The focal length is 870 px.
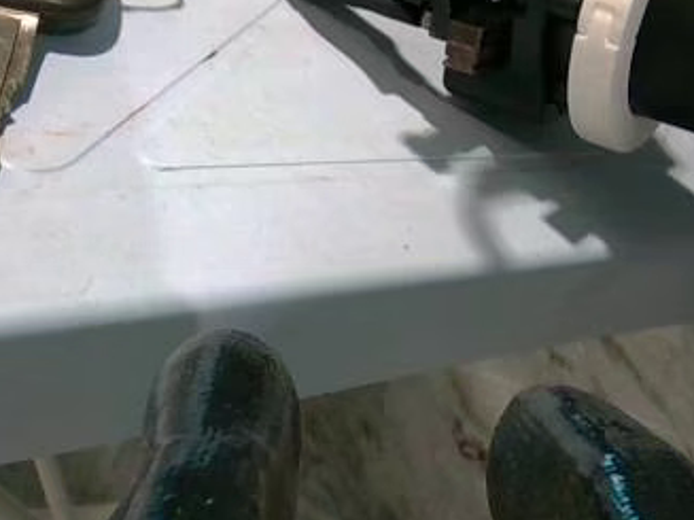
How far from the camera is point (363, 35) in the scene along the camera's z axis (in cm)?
23.7

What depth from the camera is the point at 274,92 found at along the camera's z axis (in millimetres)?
218

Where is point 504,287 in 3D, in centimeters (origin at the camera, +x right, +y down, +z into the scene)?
(3.4, 0.7, 19.0)

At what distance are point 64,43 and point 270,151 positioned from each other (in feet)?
0.168

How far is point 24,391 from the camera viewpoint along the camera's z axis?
0.141m

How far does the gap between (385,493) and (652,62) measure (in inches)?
34.95

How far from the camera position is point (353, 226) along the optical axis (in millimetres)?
185

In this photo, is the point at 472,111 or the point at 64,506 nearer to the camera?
the point at 472,111

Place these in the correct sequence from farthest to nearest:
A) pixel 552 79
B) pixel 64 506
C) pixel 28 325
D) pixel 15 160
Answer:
pixel 64 506
pixel 552 79
pixel 15 160
pixel 28 325

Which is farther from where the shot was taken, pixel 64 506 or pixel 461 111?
pixel 64 506

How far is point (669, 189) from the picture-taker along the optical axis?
0.232 m

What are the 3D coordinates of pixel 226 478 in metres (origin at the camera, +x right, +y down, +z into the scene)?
(-0.010, 0.017, 0.067)

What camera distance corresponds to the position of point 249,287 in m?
0.168

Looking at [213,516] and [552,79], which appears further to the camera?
[552,79]

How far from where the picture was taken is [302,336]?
178 mm

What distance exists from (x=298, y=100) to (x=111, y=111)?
0.158ft

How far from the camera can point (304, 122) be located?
0.214m

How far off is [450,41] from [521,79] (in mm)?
18

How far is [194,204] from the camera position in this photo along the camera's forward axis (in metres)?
0.180

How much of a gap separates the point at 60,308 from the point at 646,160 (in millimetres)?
165

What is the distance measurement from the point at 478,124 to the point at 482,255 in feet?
0.164

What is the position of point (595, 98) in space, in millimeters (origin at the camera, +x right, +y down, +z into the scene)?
(51, -33, 182)

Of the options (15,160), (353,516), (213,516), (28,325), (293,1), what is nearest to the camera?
(213,516)
